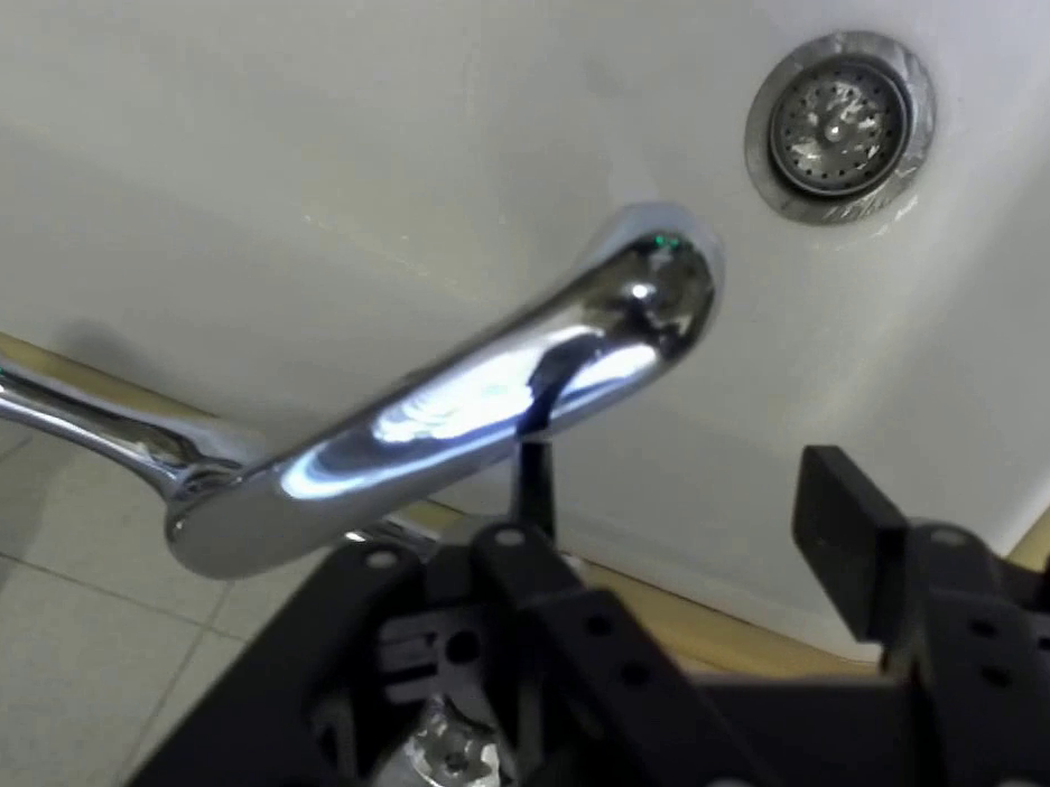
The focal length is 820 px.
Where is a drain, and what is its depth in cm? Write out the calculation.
Location: (843, 110)
Edges: (746, 127), (932, 127)
Span in the image = 932 - 746 = 186 px
True span ~ 11.3 cm
Depth = focal length * true span / span in the image = 820 * 11.3 / 186 = 49.8 cm
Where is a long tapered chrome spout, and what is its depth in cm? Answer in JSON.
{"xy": [265, 505], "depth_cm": 20.3}
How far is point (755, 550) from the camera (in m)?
0.489
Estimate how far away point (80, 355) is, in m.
0.392
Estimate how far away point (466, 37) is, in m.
0.487
